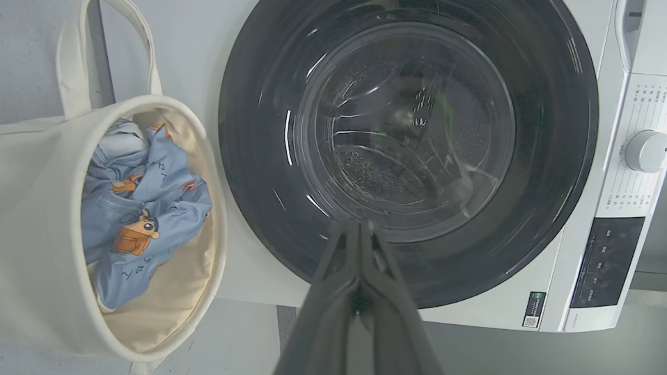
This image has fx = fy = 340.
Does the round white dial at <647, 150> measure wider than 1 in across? yes
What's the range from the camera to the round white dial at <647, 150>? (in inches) 17.2 in
